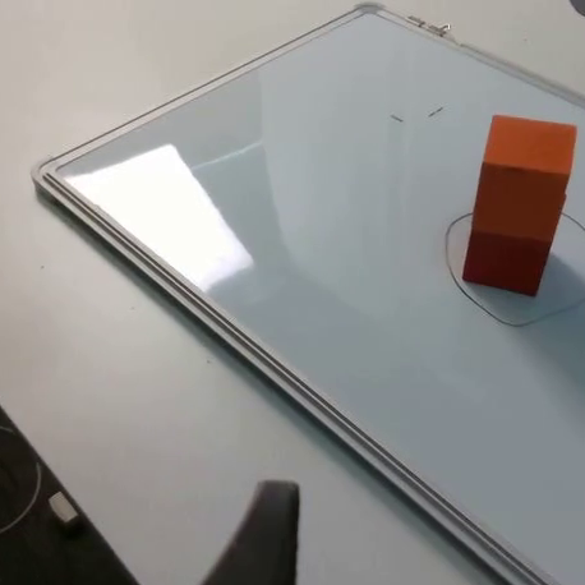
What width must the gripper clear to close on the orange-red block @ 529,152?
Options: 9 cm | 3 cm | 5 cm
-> 5 cm
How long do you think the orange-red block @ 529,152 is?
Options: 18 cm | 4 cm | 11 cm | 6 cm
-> 11 cm
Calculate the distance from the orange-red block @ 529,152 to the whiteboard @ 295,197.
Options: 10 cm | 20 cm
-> 20 cm
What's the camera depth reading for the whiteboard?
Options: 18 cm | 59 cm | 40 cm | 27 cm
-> 59 cm
